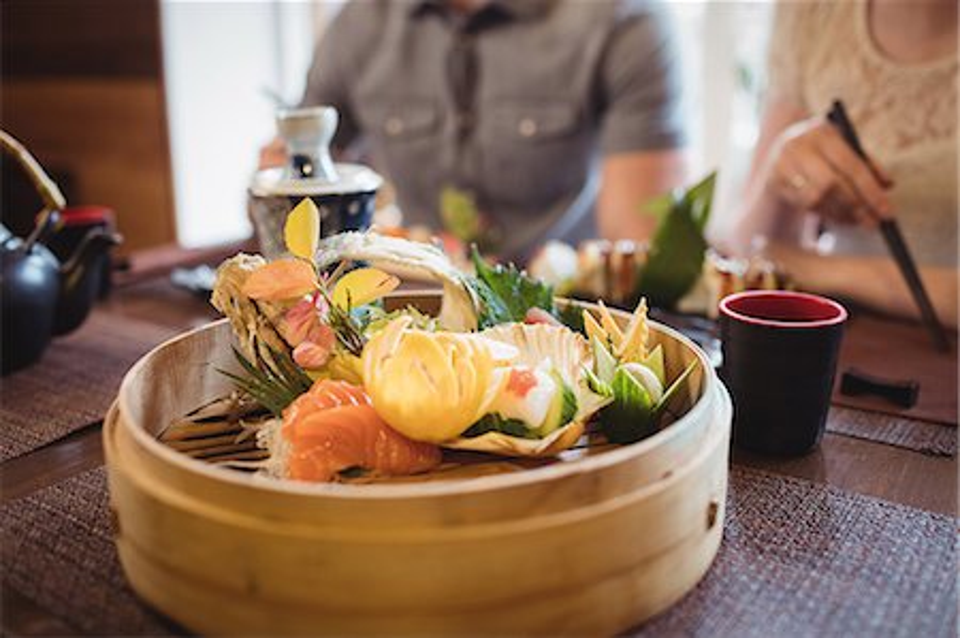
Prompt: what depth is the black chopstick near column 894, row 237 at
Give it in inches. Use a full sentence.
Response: In this image, the depth of the black chopstick near column 894, row 237 is roughly 37.0 in.

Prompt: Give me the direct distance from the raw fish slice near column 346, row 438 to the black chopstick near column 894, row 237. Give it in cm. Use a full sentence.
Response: The segment joining the raw fish slice near column 346, row 438 and the black chopstick near column 894, row 237 has a length of 45.1 cm.

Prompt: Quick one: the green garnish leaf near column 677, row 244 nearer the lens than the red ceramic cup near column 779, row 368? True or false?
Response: false

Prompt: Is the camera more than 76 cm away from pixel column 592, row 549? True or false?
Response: false

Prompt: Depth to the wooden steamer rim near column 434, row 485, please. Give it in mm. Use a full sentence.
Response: From the lens, the wooden steamer rim near column 434, row 485 is about 587 mm away.

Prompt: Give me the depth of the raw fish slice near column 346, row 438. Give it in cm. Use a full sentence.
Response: Measured from the camera, the raw fish slice near column 346, row 438 is 64.5 cm away.

